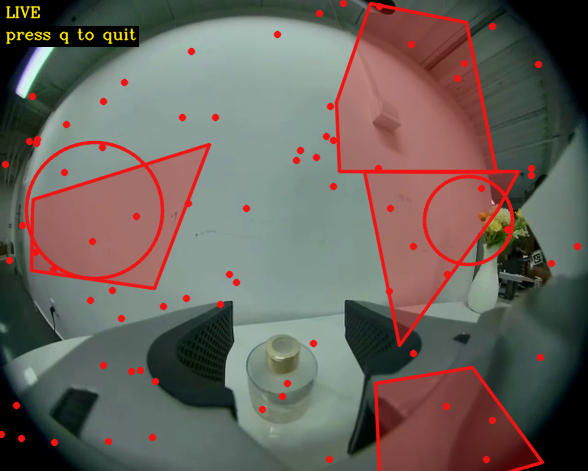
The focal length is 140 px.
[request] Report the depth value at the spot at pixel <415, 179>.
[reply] roughly 13.6in
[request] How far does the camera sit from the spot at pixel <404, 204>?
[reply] roughly 13.1in
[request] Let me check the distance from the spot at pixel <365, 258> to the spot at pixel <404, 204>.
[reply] roughly 8.2in
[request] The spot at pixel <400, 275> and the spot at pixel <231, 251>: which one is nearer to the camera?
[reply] the spot at pixel <231, 251>
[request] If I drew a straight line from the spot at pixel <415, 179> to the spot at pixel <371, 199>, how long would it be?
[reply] roughly 8.8in
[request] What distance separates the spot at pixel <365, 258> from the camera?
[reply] roughly 12.2in
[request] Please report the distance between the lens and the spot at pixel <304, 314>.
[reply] roughly 11.3in
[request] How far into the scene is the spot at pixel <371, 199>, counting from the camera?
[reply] roughly 12.2in
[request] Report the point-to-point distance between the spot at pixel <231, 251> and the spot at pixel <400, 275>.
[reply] roughly 17.6in
